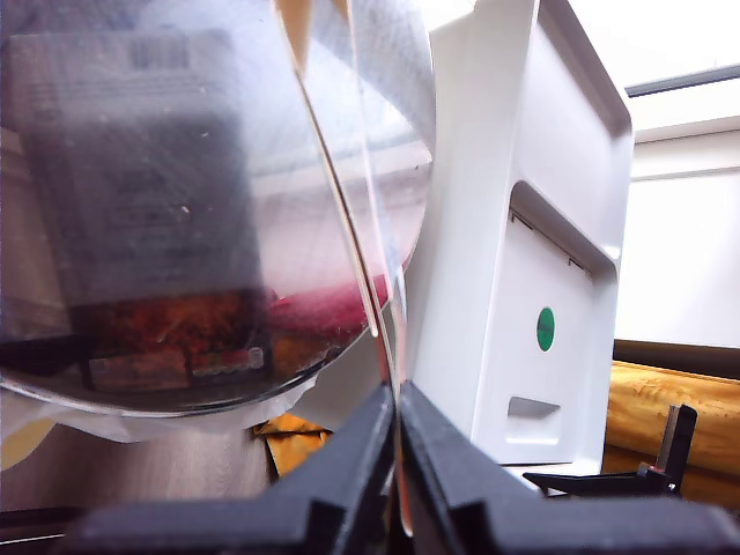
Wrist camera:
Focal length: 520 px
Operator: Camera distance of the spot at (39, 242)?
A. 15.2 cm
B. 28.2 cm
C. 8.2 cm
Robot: A
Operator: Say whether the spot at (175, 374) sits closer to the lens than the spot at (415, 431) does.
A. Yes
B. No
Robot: B
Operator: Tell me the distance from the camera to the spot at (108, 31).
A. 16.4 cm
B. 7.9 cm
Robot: A
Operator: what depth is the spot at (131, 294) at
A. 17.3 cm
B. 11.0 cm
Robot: A
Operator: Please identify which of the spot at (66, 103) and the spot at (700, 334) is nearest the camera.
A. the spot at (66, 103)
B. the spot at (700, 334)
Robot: A
